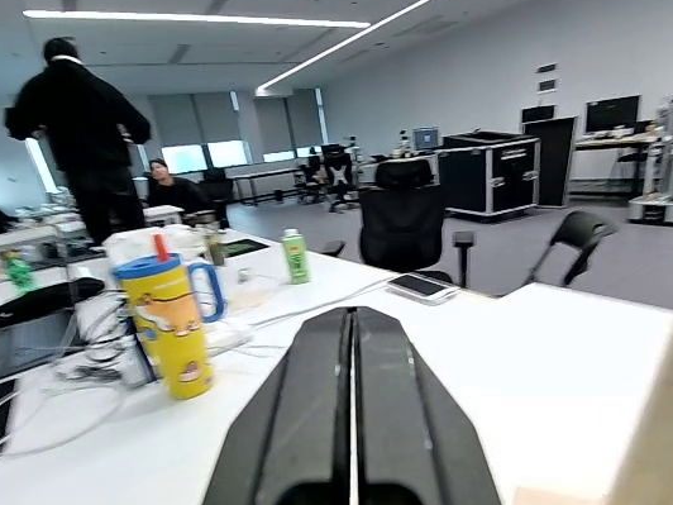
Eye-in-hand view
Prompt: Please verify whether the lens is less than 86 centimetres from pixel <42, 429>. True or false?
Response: True

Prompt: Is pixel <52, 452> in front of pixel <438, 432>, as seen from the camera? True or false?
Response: False

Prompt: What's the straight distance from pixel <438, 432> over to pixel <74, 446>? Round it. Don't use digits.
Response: Fifty-three centimetres

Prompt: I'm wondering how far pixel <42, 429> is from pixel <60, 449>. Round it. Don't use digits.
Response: Seven centimetres

